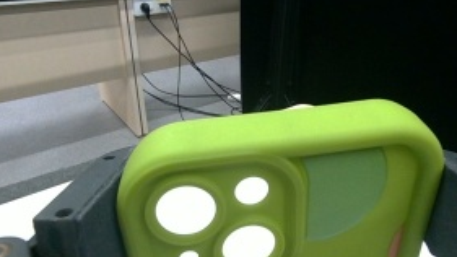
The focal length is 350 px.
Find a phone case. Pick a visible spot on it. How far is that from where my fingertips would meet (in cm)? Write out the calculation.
Where the fingertips would meet: at (279, 165), depth: about 11.4 cm
Phone case: at (275, 202), depth: about 8.2 cm
Ahead = object depth - fingertip depth = 8.2 - 11.4 = -3.2 cm
Right of the fingertips: about -0.4 cm
Down from the fingertips: about 0.7 cm
Total distance = sqrt(ahead^2 + right^2 + down^2) = sqrt((-3.2)^2 + (-0.4)^2 + 0.7^2) = 3.3 cm
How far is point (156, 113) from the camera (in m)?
1.995
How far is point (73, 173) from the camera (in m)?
1.549
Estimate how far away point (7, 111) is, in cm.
203.3
